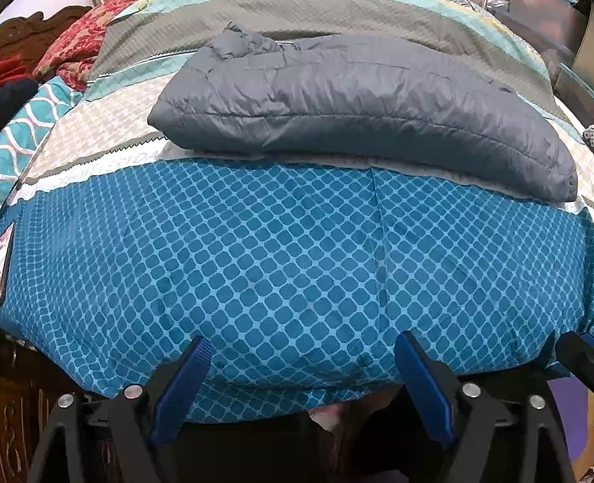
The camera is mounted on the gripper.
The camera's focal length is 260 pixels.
Query: The point at (359, 106) — depth? Tell me briefly.
Result: About 18.3 centimetres.
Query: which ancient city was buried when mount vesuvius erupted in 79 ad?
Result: pompeii was buried by the eruption, along with nearby towns like herculaneum.
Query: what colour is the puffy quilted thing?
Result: dark grey
Query: Where along the depth axis is pixel (357, 295), counting from the camera? Tell me briefly.
Result: About 16.6 centimetres from the camera.
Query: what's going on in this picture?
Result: a two-fingered gripper is facing a bed with patterned bedding and a folded, puffy quilted item lying across it.
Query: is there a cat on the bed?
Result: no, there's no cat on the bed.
Query: From the camera's point of view, is the bed at (257, 251) more than 30 centimetres away? (yes/no)
Result: no
